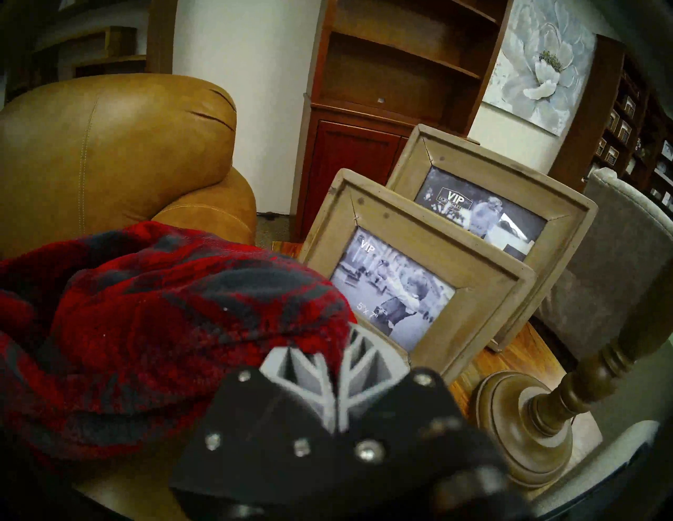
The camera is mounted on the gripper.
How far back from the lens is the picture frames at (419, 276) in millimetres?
343
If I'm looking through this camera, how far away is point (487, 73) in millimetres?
1171
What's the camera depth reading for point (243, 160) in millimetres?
1600
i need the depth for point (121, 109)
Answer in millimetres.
454
